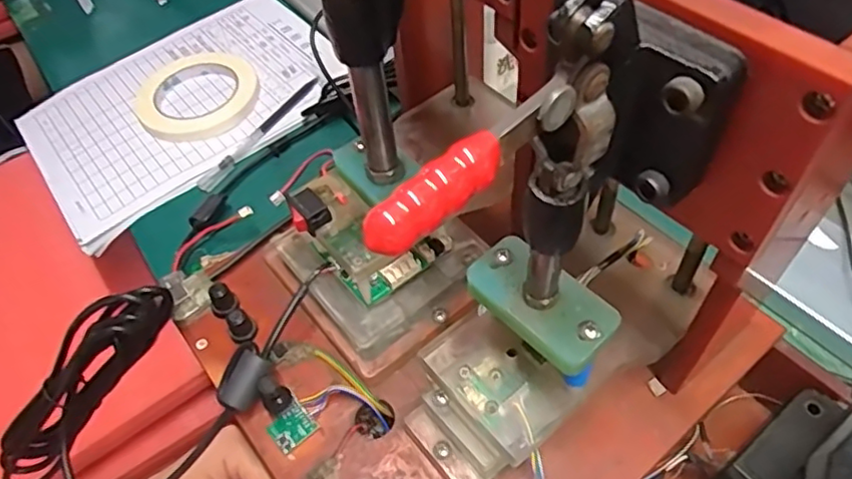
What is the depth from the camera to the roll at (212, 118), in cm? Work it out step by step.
Edge pixels: (132, 109), (258, 77)
Actual size across the line of sight ~ 12.5 cm
Apparent size = sqrt((258 - 132)**2 + (109 - 77)**2) = 130 px
Focal length ~ 610 px
Distance = focal length * actual size / apparent size = 610 * 12.5 / 130 = 58.7 cm
